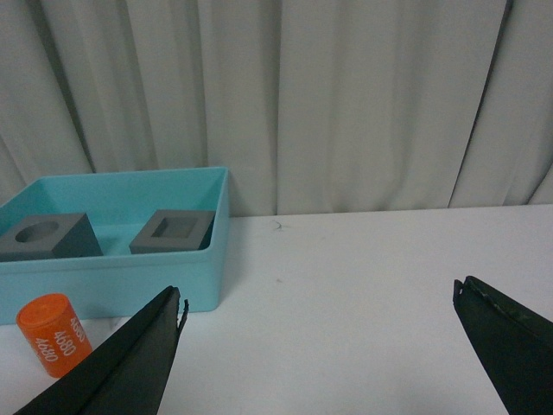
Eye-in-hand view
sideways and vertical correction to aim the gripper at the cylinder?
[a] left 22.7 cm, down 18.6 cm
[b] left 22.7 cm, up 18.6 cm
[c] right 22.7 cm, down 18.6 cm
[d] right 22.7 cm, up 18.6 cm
a
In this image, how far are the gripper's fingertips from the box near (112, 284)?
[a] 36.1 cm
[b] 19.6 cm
a
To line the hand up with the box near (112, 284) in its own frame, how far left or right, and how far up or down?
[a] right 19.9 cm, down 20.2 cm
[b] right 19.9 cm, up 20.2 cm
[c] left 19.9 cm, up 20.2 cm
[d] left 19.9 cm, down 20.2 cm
d
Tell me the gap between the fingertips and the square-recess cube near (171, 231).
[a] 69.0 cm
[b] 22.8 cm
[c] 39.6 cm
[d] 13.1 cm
c
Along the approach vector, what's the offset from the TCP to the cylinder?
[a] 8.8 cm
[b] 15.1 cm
b
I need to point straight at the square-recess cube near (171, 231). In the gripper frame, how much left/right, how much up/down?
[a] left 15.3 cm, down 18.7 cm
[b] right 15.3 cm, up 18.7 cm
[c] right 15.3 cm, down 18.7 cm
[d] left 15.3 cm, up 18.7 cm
a
